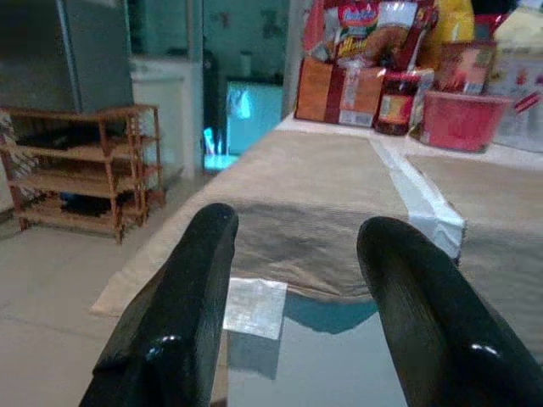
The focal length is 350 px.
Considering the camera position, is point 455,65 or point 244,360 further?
point 455,65

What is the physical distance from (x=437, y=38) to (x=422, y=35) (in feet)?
0.108

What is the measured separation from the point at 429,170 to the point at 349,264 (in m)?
0.189

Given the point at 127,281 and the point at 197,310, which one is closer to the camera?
the point at 197,310

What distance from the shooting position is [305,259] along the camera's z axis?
0.310 meters

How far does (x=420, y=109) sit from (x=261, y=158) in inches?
15.27

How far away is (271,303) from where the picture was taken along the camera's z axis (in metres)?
0.326

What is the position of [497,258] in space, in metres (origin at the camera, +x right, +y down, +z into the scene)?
(0.180, 0.044, 0.278)

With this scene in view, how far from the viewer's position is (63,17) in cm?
123.8

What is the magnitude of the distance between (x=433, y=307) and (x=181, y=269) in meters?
0.049

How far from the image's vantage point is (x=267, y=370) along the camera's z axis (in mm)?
409

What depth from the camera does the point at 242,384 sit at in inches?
16.82

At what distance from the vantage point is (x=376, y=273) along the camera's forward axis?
9.4cm

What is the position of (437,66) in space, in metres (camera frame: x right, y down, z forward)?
(0.289, -0.244, 0.611)

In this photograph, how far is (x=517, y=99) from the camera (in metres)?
0.572

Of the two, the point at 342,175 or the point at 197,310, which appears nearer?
the point at 197,310

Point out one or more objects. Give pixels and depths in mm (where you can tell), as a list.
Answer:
- dark jar [394, 101]: 607 mm
- bare white strip [415, 191]: 339 mm
- wooden slatted rack [81, 165]
- red tub [461, 118]: 509 mm
- brown box [338, 89]: 664 mm

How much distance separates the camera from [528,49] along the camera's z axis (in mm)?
540
